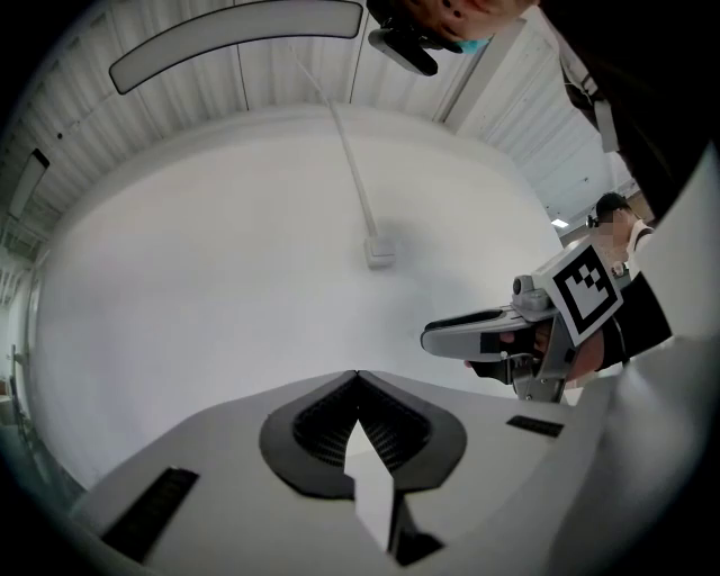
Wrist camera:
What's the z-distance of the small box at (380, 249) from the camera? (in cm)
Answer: That's 49.2 centimetres.
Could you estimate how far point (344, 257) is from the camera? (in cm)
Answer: 51.0 centimetres or so.
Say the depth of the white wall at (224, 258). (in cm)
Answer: About 43.6 centimetres from the camera.
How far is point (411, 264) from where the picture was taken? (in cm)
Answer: The depth is 54.7 centimetres.
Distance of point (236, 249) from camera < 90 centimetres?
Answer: yes
